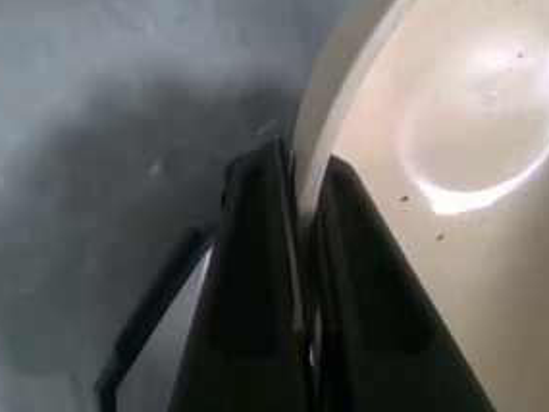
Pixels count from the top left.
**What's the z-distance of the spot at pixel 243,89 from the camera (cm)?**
71.2 cm, roughly.

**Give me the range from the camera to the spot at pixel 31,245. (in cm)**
I'd estimate 68.0 cm.

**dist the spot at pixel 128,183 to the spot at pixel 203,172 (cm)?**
My estimate is 8.6 cm.

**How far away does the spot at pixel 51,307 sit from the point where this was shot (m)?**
It's 0.704 m away.

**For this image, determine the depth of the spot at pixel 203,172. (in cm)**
Roughly 72.2 cm from the viewpoint.

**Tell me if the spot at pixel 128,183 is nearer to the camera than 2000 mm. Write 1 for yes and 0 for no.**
1

